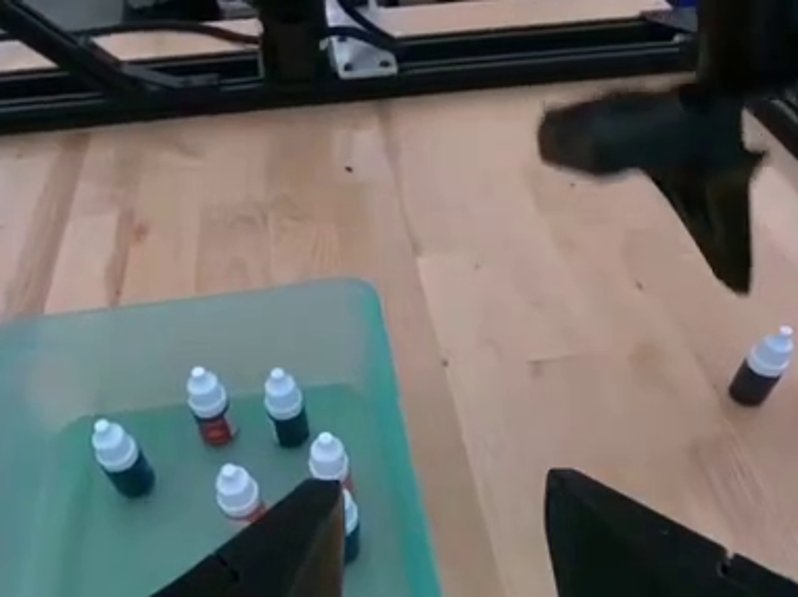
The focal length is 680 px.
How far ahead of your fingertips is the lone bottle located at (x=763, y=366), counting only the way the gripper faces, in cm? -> 22.1 cm.
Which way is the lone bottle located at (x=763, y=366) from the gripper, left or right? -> Right, as far as I can tell.
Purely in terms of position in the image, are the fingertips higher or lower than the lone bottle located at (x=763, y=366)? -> The fingertips are lower in the image.
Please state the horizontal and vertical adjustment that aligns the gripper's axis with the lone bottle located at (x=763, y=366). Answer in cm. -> It's 18.0 cm right and 5.7 cm down.
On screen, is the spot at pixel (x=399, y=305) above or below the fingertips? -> In the image, the spot at pixel (x=399, y=305) is above the fingertips.
